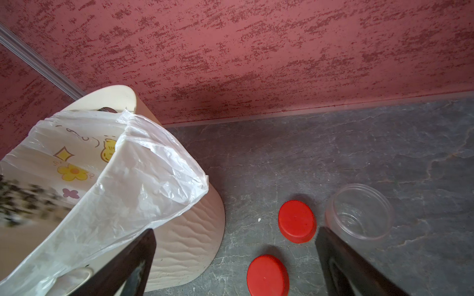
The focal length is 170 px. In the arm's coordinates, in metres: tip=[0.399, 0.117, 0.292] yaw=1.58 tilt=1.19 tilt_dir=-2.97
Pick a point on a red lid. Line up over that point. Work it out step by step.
Red lid: pixel (297, 221)
Going straight down, the gripper lands at: (292, 276)
Offset right in the image ≈ 0.029 m
Offset up in the image ≈ 0.075 m
Image right, in the arm's axes = (cos(yaw), sin(yaw)) = (cos(1.58), sin(1.58)) = (-0.009, 1.000)
Image up, in the arm's axes = (-sin(yaw), cos(yaw)) = (-1.000, -0.009)
Move = offset right × image right + offset up × image up = 0.029 × (-0.009, 1.000) + 0.075 × (-1.000, -0.009) = (-0.075, 0.028) m
Goal = tip + move = (0.399, 0.117) + (-0.075, 0.028) = (0.324, 0.145) m
Distance to move = √((-0.075)² + 0.028²) = 0.080 m
Already lined up (within 0.02 m)? 0.080 ≥ 0.02, so no
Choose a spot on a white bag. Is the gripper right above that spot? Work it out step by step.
White bag: pixel (150, 183)
Going straight down, the gripper lands at: (292, 276)
Offset right in the image ≈ -0.092 m
Offset up in the image ≈ 0.055 m
Image right, in the arm's axes = (cos(yaw), sin(yaw)) = (cos(1.58), sin(1.58)) = (-0.009, 1.000)
Image up, in the arm's axes = (-sin(yaw), cos(yaw)) = (-1.000, -0.009)
Move = offset right × image right + offset up × image up = -0.092 × (-0.009, 1.000) + 0.055 × (-1.000, -0.009) = (-0.054, -0.092) m
Goal = tip + move = (0.399, 0.117) + (-0.054, -0.092) = (0.345, 0.025) m
Distance to move = √((-0.054)² + (-0.092)²) = 0.107 m
Lined up (within 0.02 m)? 0.107 ≥ 0.02, so no
